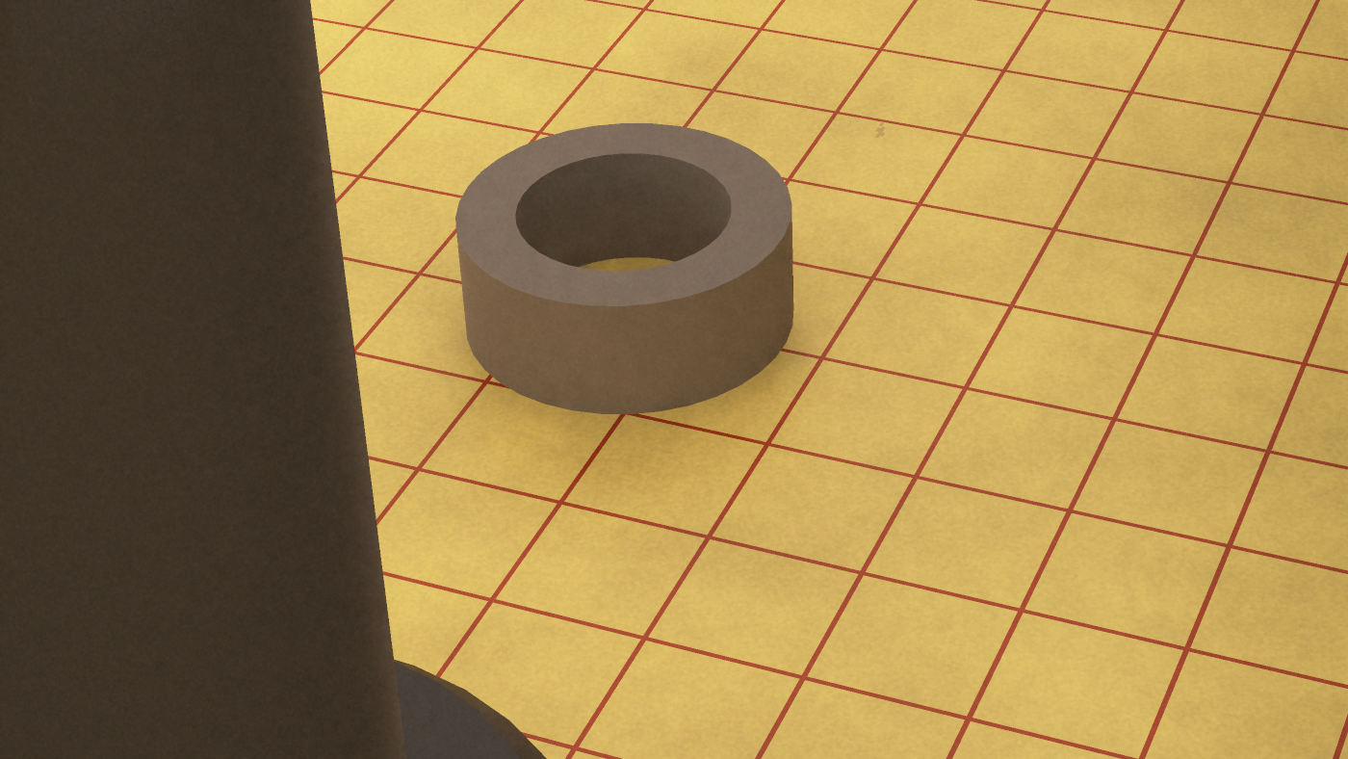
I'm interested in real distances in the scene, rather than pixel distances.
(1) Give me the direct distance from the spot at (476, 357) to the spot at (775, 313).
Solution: 4.5 cm
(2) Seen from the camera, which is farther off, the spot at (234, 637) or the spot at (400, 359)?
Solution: the spot at (400, 359)
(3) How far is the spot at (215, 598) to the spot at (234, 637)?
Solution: 0.5 cm
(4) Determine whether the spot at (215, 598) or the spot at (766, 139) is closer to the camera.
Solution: the spot at (215, 598)
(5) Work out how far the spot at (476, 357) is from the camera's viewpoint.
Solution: 43.5 cm
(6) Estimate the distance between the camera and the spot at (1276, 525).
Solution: 39.7 cm
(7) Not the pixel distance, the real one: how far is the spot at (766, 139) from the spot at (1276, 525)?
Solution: 12.4 cm
